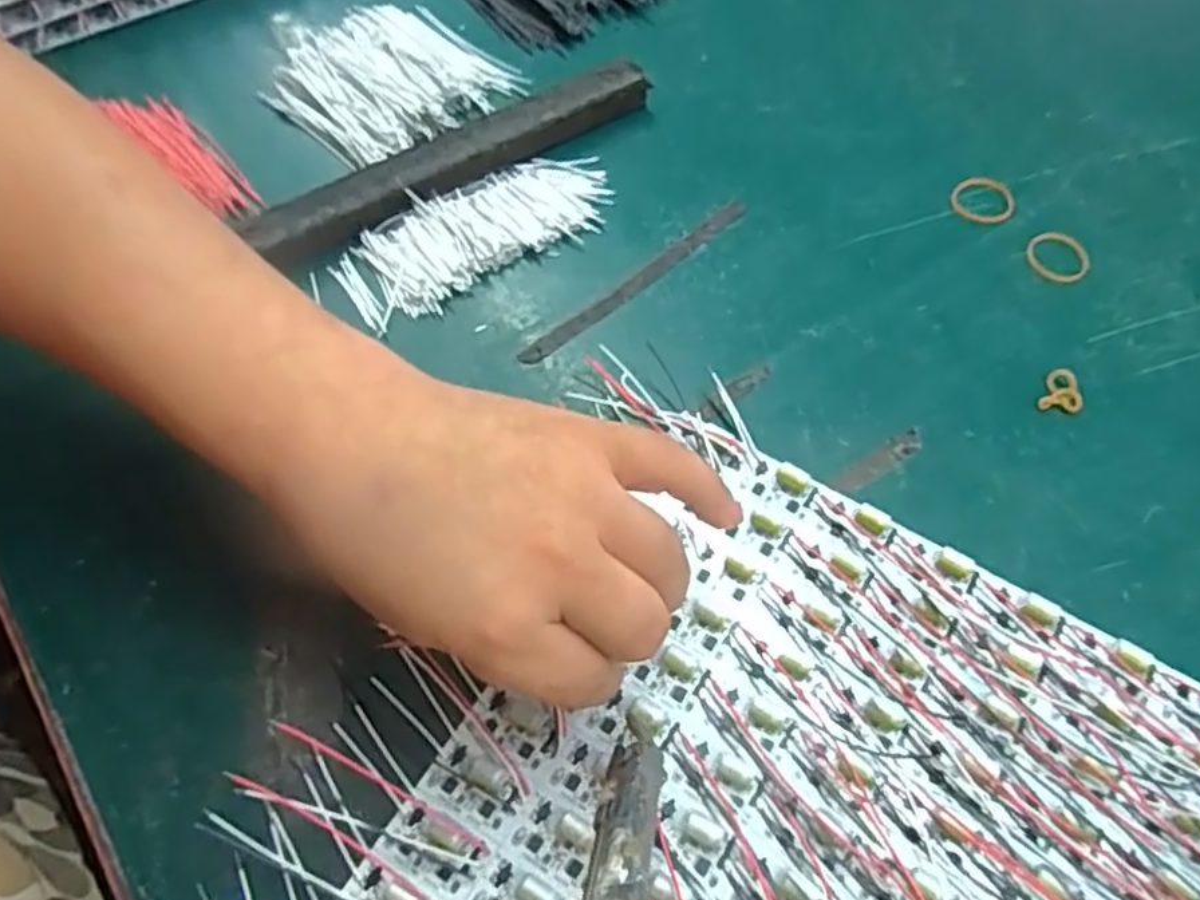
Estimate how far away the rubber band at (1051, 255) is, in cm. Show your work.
Endpoints: (1024, 258), (1090, 258)
True size ≈ 3.2 cm
Size in the image = 1090 − 1024 = 66 px
Focal length ≈ 820 px
Depth = focal length × true size / size in the image = 820 × 3.2 / 66 = 39.8 cm
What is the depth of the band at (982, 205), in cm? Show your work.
Endpoints: (949, 202), (1015, 202)
True size ≈ 3.4 cm
Size in the image = 1015 − 949 = 66 px
Depth = focal length × true size / size in the image = 820 × 3.4 / 66 = 42.2 cm
